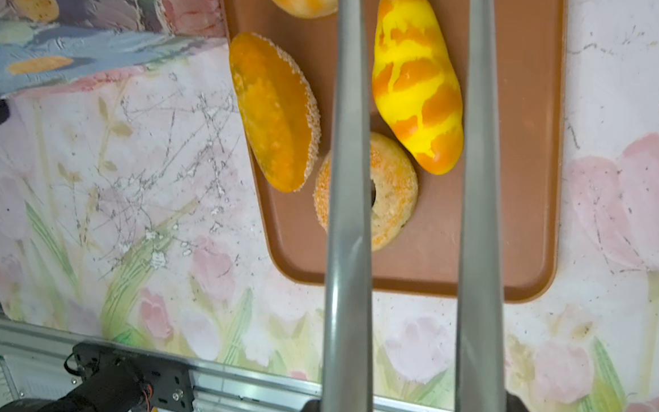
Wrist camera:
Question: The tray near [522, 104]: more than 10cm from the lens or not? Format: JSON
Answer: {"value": true}

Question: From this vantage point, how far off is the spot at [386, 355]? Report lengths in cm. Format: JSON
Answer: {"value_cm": 38.9}

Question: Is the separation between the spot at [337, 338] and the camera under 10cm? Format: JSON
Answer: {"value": true}

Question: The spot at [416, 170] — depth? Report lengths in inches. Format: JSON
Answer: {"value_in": 12.3}

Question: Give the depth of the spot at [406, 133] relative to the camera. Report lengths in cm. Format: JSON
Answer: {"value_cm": 27.3}

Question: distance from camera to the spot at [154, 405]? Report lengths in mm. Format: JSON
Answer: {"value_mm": 582}

